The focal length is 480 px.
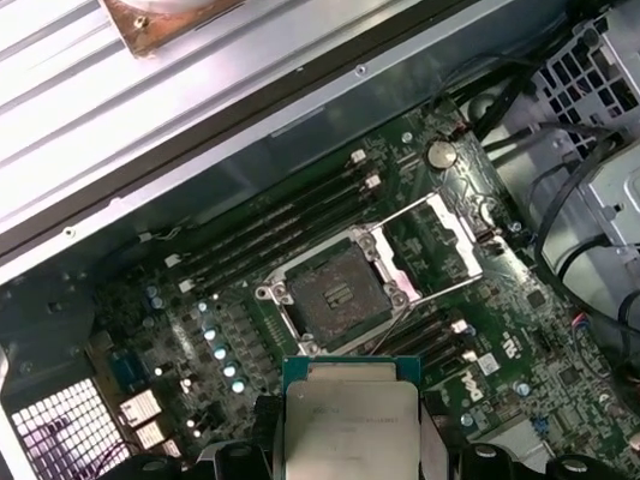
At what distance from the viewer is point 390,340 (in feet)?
1.10

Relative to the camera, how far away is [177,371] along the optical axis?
0.34 metres

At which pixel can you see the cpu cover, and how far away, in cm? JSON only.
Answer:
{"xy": [429, 241], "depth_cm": 34.1}

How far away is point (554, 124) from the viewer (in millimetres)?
345

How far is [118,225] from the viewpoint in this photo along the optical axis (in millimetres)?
208

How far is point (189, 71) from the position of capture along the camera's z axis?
0.36 metres

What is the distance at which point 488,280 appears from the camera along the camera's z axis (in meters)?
0.34

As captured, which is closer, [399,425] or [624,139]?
[399,425]

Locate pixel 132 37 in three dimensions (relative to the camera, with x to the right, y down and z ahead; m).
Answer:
(-0.143, -0.155, 0.359)

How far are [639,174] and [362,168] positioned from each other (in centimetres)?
16.4

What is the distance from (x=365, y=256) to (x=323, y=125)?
108 mm

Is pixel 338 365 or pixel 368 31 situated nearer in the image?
pixel 338 365

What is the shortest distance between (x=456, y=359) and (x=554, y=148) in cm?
17.5

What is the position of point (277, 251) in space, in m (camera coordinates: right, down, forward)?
(-0.030, 0.008, 0.341)

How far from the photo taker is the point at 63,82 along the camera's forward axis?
0.37 m

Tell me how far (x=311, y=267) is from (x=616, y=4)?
245mm

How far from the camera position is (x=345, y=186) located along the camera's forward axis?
0.34m

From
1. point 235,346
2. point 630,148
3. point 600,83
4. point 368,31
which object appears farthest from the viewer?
point 235,346
